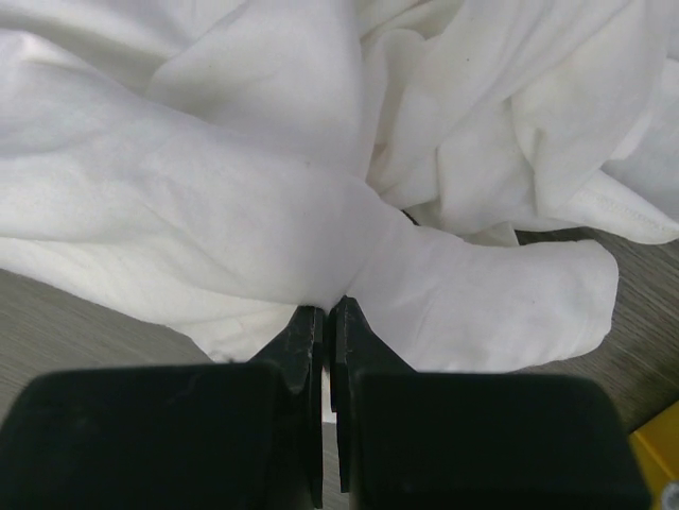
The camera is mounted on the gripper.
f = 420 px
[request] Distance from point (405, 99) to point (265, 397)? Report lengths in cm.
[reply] I get 16.9 centimeters.
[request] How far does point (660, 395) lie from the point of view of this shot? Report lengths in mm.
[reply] It's about 259 millimeters away.
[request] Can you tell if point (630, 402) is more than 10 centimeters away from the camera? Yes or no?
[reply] yes
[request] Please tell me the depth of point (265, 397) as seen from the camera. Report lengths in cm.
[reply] 3.6 centimeters, roughly.
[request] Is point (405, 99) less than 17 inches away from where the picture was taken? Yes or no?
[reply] yes
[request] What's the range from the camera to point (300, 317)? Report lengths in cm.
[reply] Point (300, 317) sits about 11.5 centimeters away.
